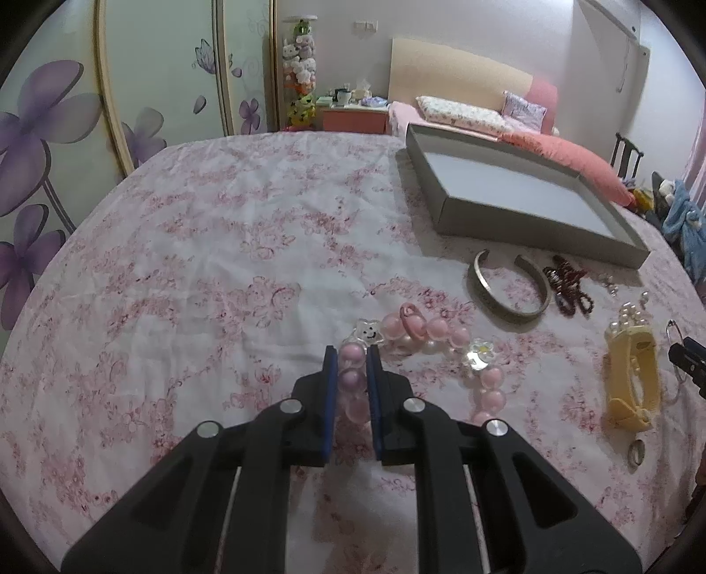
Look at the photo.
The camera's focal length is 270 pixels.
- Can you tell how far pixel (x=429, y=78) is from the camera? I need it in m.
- 1.548 m.
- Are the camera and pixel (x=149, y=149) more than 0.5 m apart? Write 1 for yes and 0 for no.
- 1
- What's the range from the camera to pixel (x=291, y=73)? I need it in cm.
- 147.3 cm.
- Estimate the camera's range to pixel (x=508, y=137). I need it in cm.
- 117.4 cm.
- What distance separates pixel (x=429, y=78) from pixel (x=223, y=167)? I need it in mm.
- 2061 mm.
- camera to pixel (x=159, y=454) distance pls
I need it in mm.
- 91 mm.
